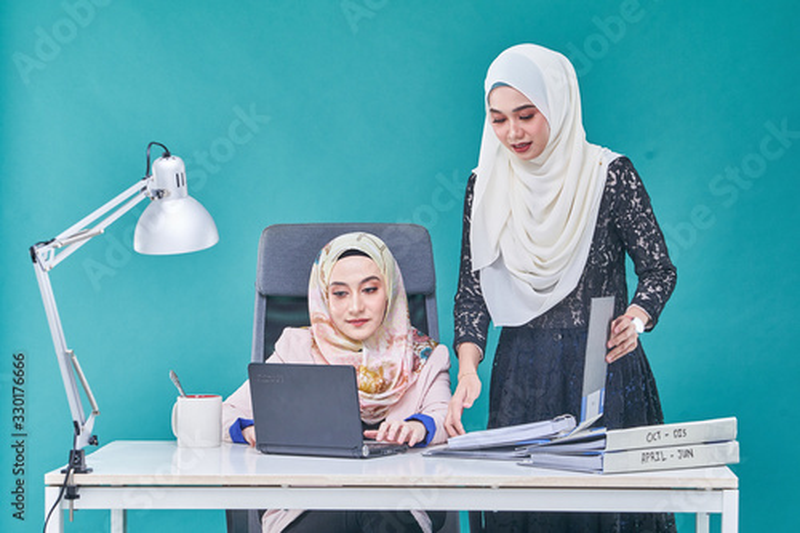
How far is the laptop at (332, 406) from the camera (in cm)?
354.4
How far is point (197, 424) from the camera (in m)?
3.73
